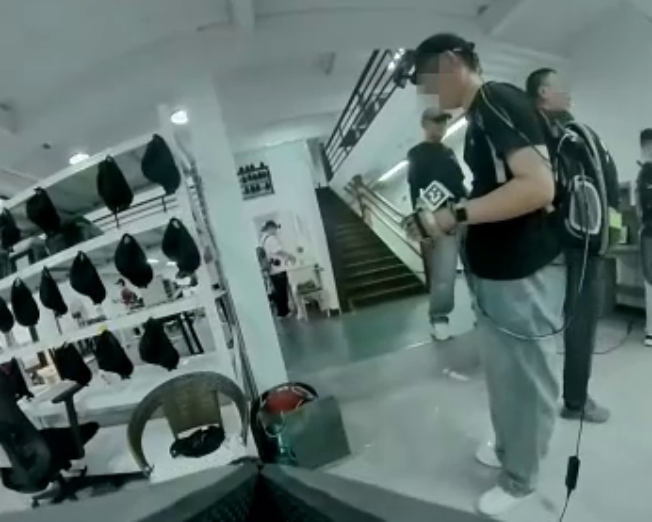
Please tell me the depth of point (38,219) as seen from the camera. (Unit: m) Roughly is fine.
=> 1.00
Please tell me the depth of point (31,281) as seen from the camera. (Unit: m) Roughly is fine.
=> 1.05
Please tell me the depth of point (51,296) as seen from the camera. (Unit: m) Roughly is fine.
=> 0.98
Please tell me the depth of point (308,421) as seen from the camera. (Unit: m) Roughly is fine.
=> 1.19
